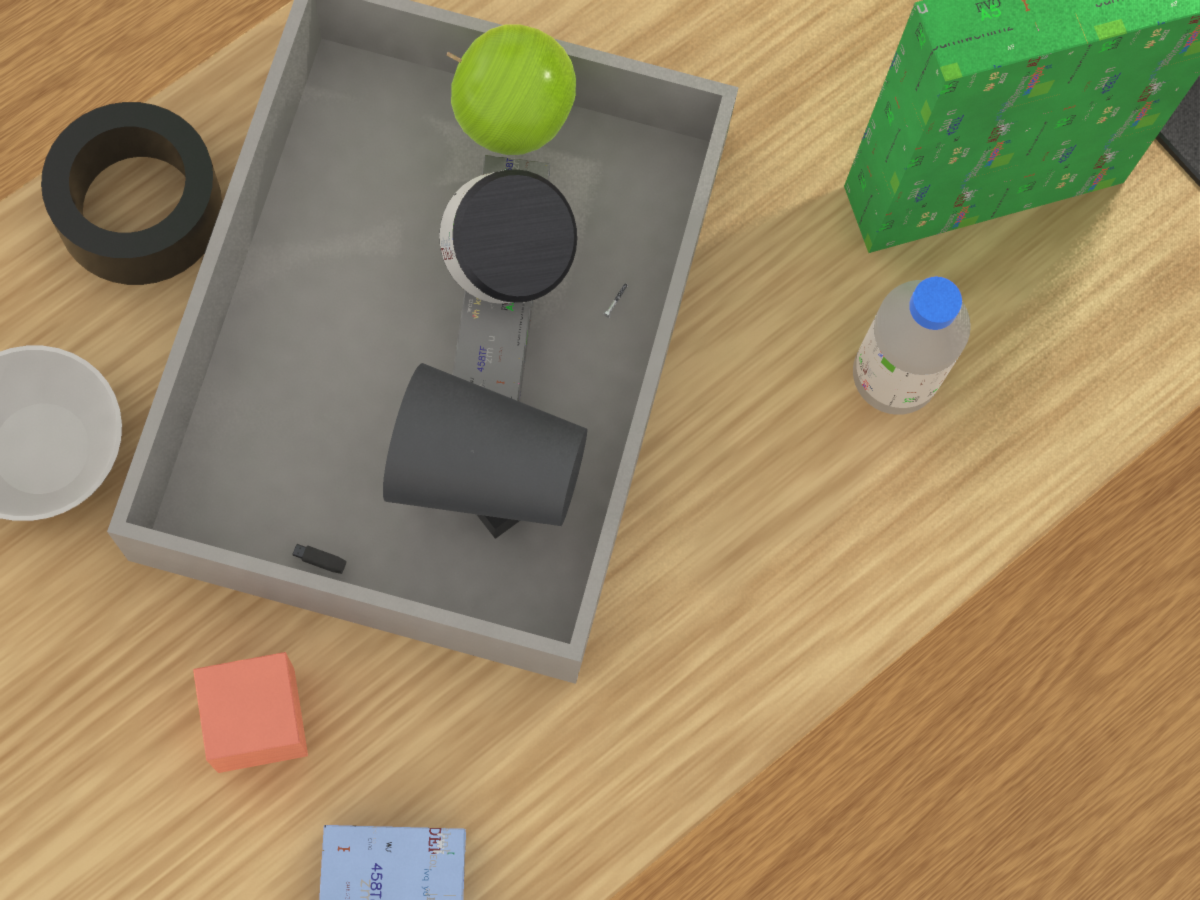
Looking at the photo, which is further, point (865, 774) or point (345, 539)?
point (865, 774)

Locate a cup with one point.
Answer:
(480, 452)

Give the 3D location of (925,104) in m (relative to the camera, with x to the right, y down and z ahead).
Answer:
(0.192, -0.203, 1.221)

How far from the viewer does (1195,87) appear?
146.1cm

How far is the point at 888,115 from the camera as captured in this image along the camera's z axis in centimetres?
129.6

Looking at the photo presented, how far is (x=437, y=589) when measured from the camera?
4.398ft

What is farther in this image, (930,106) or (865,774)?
(865,774)

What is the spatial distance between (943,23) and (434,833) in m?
0.570

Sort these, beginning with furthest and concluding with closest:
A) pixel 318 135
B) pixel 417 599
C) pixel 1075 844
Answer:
pixel 1075 844, pixel 318 135, pixel 417 599

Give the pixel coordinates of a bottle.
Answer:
(911,345)

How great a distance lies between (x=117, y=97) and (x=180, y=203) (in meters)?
0.839

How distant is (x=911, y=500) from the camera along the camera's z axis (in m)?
1.375

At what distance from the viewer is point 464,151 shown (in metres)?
1.430

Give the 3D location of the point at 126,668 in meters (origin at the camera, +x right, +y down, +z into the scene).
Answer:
(-0.301, 0.139, 1.320)

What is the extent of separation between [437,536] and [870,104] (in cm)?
43.4

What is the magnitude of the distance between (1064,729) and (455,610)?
2.856ft

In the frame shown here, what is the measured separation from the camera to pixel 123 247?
4.430ft

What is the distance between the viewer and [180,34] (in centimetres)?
216.7

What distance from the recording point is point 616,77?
54.61 inches
